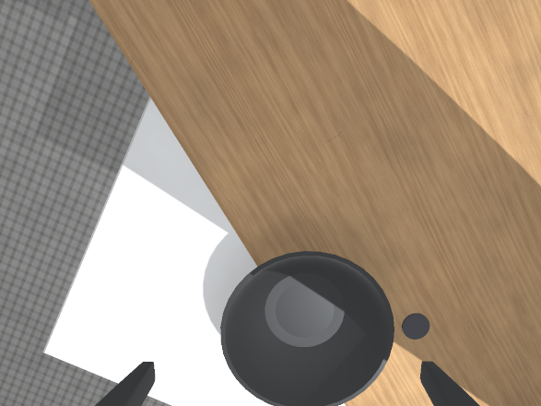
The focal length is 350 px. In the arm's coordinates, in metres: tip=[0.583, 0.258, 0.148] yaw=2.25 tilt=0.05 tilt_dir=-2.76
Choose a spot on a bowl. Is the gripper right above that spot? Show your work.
Bowl: pixel (307, 331)
Where the gripper would land: (286, 261)
Gap right in the image ≈ 0.016 m
Gap up in the image ≈ -0.062 m
Image right, in the arm's axes = (cos(yaw), sin(yaw)) = (cos(2.25), sin(2.25)) = (-0.628, 0.778)
Image up, in the arm's axes = (-sin(yaw), cos(yaw)) = (-0.778, -0.628)
Move = gap right * image right + gap up * image up = 0.016 * (-0.628, 0.778) + (-0.062) * (-0.778, -0.628) = (0.038, 0.051) m
New position = tip + move = (0.583, 0.258) + (0.038, 0.051) = (0.621, 0.309) m
Distance to move = sqrt(0.038^2 + 0.051^2) = 0.064 m
Lined up (within 0.02 m)? 0.064 >= 0.02, so no
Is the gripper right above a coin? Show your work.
Coin: pixel (416, 326)
Where the gripper would land: (286, 261)
Gap right in the image ≈ 0.101 m
Gap up in the image ≈ -0.058 m
Image right, in the arm's axes = (cos(yaw), sin(yaw)) = (cos(2.25), sin(2.25)) = (-0.628, 0.778)
Image up, in the arm's axes = (-sin(yaw), cos(yaw)) = (-0.778, -0.628)
Move = gap right * image right + gap up * image up = 0.101 * (-0.628, 0.778) + (-0.058) * (-0.778, -0.628) = (-0.018, 0.115) m
New position = tip + move = (0.583, 0.258) + (-0.018, 0.115) = (0.565, 0.373) m
Distance to move = sqrt((-0.018)^2 + 0.115^2) = 0.116 m
Lined up (within 0.02 m)? 0.116 >= 0.02, so no
